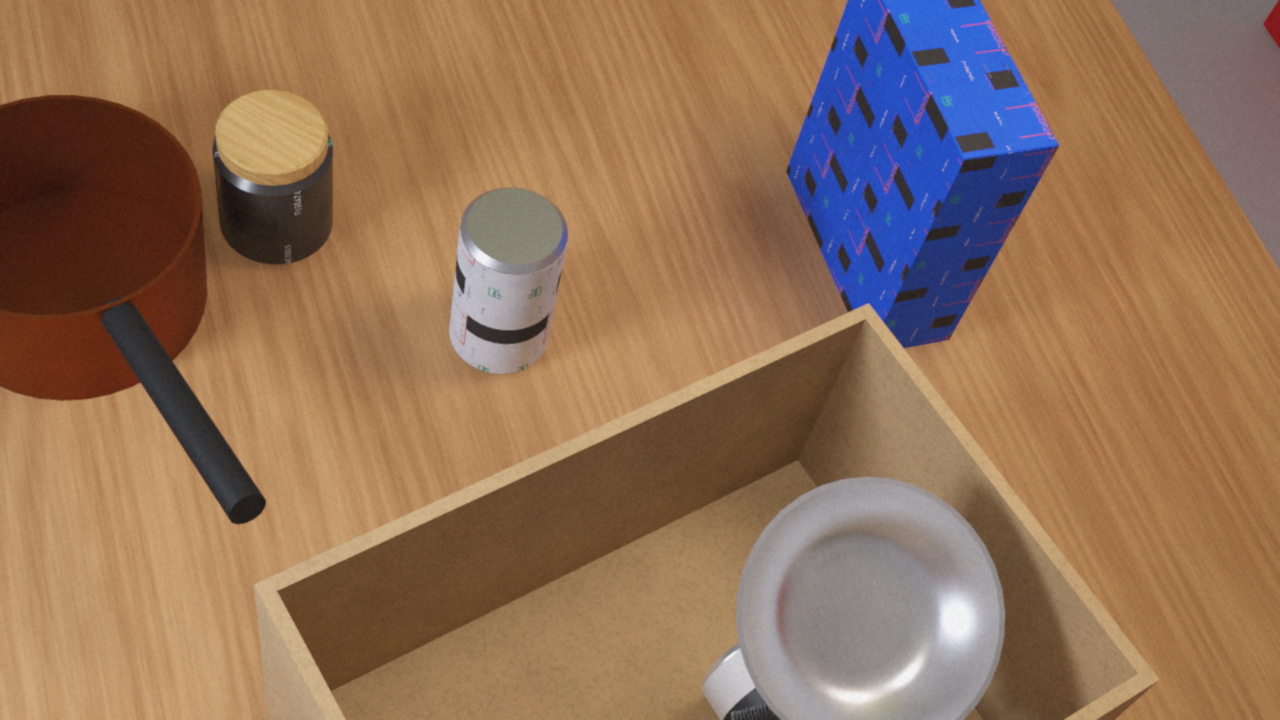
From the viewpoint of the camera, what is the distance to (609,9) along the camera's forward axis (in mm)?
1278

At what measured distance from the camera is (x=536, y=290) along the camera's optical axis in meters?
1.01

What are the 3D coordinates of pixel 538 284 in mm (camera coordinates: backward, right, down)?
(-1001, -62, -46)

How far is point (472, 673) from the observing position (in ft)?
3.17

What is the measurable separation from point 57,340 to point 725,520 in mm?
421

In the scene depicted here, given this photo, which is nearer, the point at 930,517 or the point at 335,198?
the point at 930,517

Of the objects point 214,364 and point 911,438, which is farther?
point 214,364

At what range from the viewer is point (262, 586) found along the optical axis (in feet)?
2.62

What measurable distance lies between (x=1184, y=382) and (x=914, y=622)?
0.39 metres

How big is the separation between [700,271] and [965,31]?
0.25 metres

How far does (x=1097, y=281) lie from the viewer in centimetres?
120.6

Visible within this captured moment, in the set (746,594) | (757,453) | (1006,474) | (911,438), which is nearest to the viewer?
(746,594)

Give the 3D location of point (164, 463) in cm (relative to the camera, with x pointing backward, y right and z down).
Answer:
(-101.1, -29.3, 6.4)

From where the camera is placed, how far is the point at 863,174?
1.09m

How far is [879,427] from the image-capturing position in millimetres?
974

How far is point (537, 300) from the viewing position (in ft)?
3.34

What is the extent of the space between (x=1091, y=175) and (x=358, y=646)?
68.2 cm
